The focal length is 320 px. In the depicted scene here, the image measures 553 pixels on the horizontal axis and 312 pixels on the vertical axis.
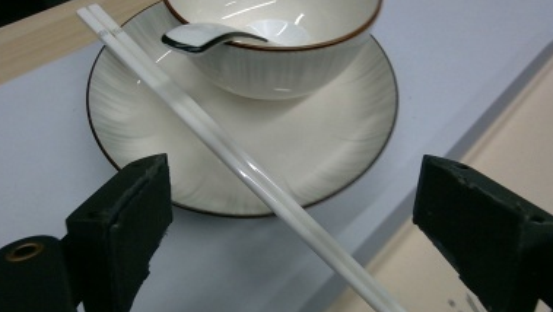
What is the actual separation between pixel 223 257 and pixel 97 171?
92mm

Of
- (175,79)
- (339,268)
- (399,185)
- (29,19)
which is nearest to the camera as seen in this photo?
(339,268)

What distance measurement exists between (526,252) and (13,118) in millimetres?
259

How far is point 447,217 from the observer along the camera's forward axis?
0.275ft

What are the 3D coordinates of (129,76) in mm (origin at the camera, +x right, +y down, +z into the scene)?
(-95, -51, 199)

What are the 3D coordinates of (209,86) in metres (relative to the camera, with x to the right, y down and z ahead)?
(-0.045, -0.047, 0.211)

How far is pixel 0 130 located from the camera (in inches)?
7.48

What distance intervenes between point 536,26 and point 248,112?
0.889 ft

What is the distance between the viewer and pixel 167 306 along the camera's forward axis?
14.8 cm

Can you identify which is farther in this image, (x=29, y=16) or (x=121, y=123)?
(x=29, y=16)

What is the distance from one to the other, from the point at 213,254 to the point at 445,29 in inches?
10.28

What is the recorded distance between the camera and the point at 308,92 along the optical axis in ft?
0.57

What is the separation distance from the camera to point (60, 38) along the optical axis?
0.858 feet

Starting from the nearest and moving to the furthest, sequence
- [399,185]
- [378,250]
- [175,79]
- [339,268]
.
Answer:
[339,268], [378,250], [399,185], [175,79]

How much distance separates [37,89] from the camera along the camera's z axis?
20.8 centimetres

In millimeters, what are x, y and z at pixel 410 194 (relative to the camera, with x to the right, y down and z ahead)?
(78, 23, 188)

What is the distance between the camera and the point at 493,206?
7.0 cm

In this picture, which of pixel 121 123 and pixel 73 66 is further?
pixel 73 66

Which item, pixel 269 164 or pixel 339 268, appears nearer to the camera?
pixel 339 268

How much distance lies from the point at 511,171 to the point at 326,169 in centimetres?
11.8

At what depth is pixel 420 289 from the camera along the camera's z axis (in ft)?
0.52

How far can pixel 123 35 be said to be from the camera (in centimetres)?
18.6

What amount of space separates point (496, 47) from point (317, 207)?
0.21 metres
